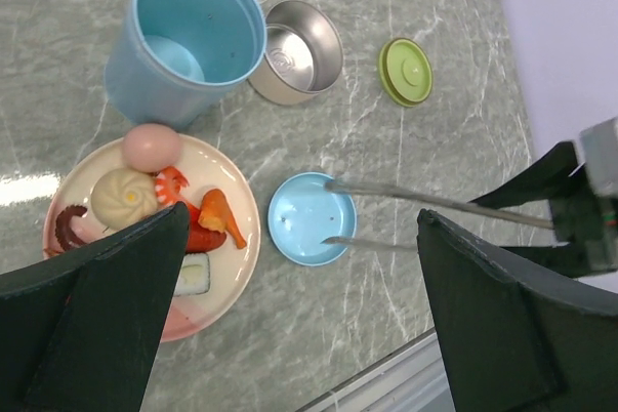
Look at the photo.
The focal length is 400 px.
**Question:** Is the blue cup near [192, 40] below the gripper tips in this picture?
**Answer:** No.

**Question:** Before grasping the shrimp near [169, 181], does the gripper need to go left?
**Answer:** Yes.

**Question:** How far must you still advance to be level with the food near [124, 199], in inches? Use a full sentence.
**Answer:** Ignoring sideways offset, the food near [124, 199] is ahead of the fingertips along the approach axis by 4.9 in.

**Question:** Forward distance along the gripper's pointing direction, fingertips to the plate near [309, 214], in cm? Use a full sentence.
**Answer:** Ignoring sideways offset, the plate near [309, 214] is ahead of the fingertips along the approach axis by 19.7 cm.

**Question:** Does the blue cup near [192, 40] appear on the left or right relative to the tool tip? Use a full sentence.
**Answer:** Relative to the gripper, the blue cup near [192, 40] is on the left.

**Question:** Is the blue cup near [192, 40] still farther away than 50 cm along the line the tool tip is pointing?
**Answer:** No.

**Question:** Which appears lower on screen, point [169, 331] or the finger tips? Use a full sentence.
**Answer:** Point [169, 331] is lower in the image.

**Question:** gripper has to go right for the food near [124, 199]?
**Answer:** No.

